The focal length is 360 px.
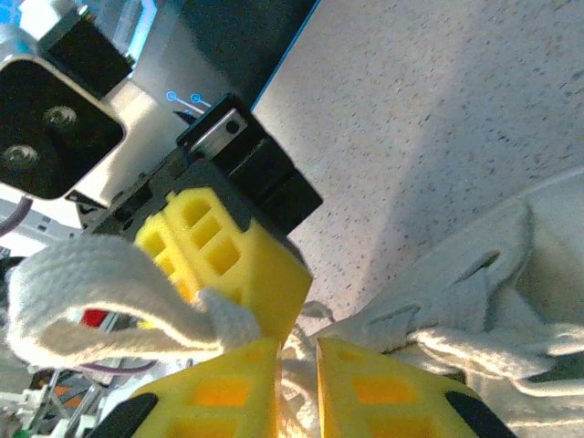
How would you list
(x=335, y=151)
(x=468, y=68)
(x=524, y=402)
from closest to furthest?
(x=524, y=402) < (x=468, y=68) < (x=335, y=151)

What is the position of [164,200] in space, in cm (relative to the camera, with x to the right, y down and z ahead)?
(-4.8, -0.8, 13.4)

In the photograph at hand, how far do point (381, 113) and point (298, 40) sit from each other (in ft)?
1.09

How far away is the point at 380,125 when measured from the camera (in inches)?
11.12

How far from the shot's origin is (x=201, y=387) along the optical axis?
7.0 centimetres

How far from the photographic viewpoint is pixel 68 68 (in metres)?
0.11

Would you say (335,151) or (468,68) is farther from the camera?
(335,151)

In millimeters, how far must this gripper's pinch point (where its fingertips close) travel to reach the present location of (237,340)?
16

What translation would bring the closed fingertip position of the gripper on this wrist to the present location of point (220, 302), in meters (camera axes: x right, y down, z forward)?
(-0.022, -0.012, 0.007)

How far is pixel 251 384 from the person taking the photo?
0.221 feet

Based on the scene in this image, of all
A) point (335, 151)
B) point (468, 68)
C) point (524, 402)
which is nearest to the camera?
point (524, 402)

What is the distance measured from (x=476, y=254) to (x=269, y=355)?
0.262 feet

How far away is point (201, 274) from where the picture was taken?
113 millimetres

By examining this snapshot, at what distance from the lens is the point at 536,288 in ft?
0.33

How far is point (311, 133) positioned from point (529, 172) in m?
0.25

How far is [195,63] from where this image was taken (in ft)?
2.06

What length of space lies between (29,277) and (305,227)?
0.26 m

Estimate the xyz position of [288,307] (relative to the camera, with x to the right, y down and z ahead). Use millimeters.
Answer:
(-1, 27, 113)

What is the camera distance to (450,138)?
0.21 meters

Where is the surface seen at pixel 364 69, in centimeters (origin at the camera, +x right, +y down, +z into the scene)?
(6.8, -14.5, 33.8)

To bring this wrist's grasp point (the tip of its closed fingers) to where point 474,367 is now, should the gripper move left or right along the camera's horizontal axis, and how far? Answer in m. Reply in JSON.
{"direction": "right", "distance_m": 0.049}

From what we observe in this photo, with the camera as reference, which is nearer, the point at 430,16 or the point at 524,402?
the point at 524,402

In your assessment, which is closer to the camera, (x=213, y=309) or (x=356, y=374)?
(x=356, y=374)

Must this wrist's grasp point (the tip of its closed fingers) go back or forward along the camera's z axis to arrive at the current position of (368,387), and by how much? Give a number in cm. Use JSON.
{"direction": "back", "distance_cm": 2.2}

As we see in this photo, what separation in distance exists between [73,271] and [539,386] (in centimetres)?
11.1

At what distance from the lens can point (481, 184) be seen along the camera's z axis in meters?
0.19

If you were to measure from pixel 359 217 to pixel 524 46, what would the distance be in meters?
0.14
